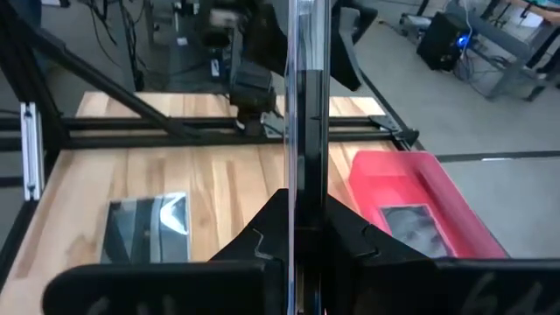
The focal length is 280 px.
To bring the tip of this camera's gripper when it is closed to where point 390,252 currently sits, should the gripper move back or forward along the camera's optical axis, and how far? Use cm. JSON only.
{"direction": "back", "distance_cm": 4.8}

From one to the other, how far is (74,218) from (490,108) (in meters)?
3.407

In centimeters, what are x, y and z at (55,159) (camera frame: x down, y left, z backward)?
(0.9, 40.0, -50.6)

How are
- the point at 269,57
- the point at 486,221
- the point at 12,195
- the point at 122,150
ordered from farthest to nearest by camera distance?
1. the point at 486,221
2. the point at 122,150
3. the point at 12,195
4. the point at 269,57

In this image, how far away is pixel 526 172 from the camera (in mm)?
2158

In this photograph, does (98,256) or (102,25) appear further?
(102,25)

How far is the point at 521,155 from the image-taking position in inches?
90.92

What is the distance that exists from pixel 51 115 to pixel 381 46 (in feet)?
11.762

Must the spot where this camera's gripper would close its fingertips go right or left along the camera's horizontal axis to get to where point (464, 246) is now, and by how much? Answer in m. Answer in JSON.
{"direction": "right", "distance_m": 0.329}

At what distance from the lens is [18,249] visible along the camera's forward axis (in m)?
0.393

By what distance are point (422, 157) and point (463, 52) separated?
320.7cm

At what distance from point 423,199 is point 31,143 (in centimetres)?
72.2

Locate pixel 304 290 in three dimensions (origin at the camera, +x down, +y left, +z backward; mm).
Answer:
(39, -8, -82)

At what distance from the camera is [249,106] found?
555 mm

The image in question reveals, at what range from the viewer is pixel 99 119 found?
1.855 feet

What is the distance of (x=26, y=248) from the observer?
0.397m

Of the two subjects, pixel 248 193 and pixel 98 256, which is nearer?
pixel 98 256

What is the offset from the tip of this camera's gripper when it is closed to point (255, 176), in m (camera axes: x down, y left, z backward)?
(0.024, 0.055, -0.455)

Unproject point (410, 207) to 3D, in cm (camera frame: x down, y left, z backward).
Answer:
(10.6, -26.7, -57.1)

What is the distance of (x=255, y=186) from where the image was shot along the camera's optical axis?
54.5cm

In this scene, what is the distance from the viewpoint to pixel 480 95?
9.619 feet

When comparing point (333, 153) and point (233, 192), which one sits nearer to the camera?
point (233, 192)

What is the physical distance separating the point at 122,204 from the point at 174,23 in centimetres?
227.3

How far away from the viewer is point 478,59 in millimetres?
3070

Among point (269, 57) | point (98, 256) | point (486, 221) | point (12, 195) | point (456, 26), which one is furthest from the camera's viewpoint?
point (456, 26)

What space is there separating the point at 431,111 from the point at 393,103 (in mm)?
368

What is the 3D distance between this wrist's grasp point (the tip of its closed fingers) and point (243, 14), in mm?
177
